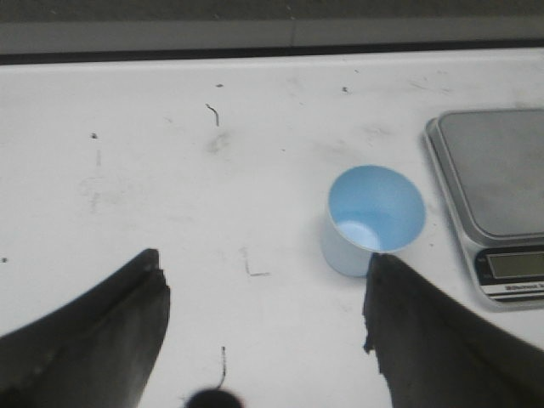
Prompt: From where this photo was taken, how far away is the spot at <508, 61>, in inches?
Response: 20.9

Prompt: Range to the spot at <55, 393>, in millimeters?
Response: 65

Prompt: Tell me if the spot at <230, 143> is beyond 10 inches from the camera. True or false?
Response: true

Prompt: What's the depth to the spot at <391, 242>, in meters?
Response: 0.372

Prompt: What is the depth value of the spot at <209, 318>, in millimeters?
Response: 344

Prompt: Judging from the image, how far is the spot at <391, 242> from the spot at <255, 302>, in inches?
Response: 5.2

